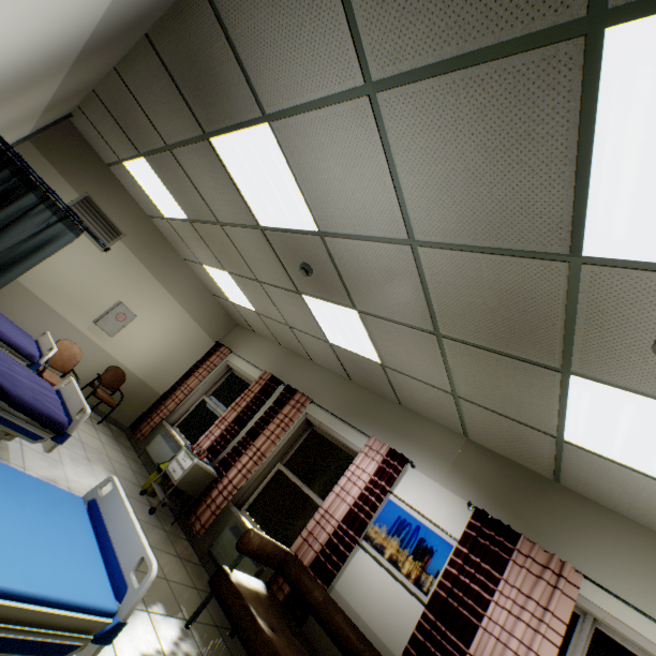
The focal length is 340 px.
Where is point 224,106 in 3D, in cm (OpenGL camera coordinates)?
(-83, 177, -274)

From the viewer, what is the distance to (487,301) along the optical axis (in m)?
2.43

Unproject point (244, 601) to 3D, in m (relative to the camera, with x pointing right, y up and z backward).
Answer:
(-0.73, -2.41, -3.02)

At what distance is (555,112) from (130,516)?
3.06 m

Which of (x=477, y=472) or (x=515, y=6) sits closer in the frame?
(x=515, y=6)

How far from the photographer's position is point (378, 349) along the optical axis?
13.7 ft

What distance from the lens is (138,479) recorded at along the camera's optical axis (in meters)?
5.45

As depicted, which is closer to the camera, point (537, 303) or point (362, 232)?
point (537, 303)

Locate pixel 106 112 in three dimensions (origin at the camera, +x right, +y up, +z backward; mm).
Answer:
(-2782, 2718, -4303)

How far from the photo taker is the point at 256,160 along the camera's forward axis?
2.98 m

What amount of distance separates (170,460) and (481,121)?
19.6 feet

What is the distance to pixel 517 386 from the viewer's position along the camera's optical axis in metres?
2.91

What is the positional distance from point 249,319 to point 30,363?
3678mm

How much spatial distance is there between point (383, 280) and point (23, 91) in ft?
9.60

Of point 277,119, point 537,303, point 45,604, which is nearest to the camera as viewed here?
point 45,604

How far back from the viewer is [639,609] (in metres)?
2.79

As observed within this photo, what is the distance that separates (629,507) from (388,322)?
9.00ft

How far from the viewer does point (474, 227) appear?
205 centimetres

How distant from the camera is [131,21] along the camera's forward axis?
2.16 m

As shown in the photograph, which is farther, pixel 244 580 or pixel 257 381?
pixel 257 381

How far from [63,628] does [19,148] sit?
6409 millimetres

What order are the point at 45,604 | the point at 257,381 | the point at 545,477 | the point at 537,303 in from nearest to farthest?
the point at 45,604
the point at 537,303
the point at 545,477
the point at 257,381

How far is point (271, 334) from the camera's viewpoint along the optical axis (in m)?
6.97
